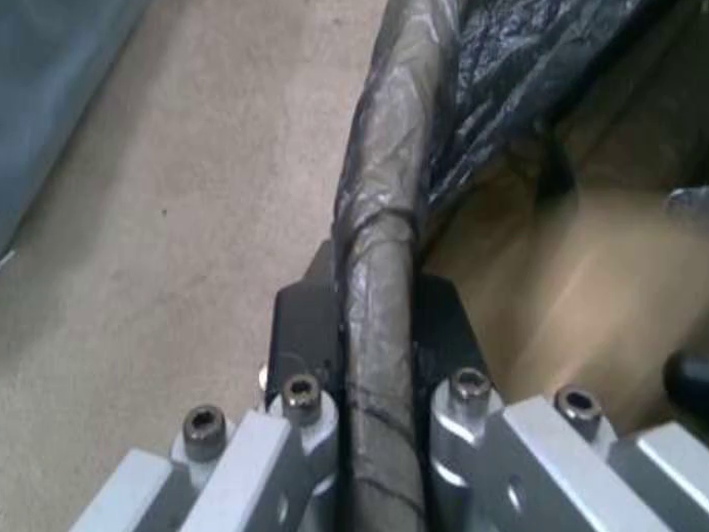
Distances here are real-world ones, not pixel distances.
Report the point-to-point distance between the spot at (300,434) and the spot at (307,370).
1.3cm
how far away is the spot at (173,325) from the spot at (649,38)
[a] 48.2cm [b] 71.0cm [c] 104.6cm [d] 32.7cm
[a] 48.2cm
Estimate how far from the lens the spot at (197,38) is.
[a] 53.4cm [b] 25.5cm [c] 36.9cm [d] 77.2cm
[d] 77.2cm
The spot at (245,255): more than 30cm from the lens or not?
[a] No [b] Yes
[b] Yes
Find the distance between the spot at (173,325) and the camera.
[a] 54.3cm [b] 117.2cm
[a] 54.3cm
